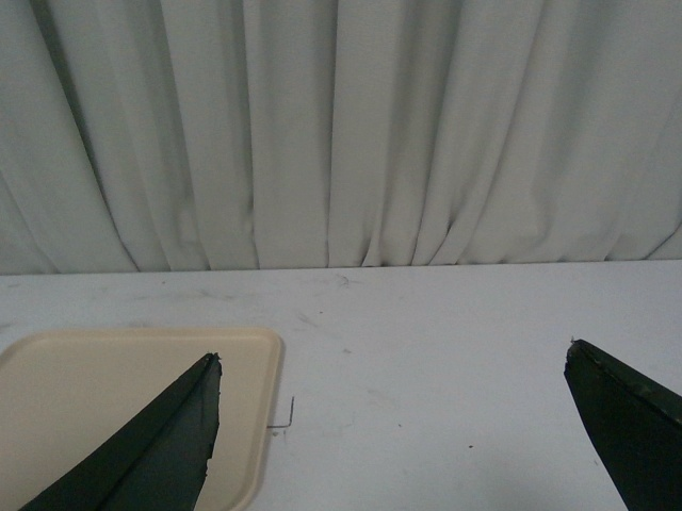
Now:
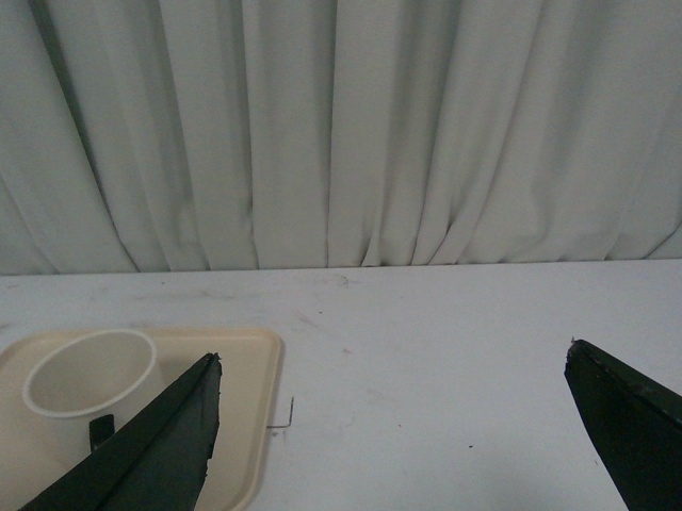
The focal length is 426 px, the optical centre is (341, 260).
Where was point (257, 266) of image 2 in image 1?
[257, 266]
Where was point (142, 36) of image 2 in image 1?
[143, 36]
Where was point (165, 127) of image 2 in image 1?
[166, 127]
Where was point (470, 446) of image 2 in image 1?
[470, 446]
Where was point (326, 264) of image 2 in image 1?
[327, 264]
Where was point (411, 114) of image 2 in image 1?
[412, 114]
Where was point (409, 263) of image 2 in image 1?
[410, 263]
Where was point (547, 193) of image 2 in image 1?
[547, 194]
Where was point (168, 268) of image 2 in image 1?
[169, 268]
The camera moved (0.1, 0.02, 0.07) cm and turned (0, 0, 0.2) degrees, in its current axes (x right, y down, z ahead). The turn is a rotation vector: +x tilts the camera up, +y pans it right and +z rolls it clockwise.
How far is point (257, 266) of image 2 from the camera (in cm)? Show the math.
In image 1: (257, 266)
Lens distortion: small
With the camera's turn undone = (257, 266) rotated by (0, 0, -0.2) degrees = (257, 266)
Shift in x = 257 - 257 = 0 px, too small to triangulate
Estimated depth ≈ 62.2 cm
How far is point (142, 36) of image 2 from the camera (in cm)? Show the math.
In image 1: (143, 36)
Lens distortion: small
With the camera's turn undone = (143, 36) rotated by (0, 0, -0.2) degrees = (142, 37)
Shift in y = 37 - 36 = 1 px, too small to triangulate
Estimated depth ≈ 43.0 cm
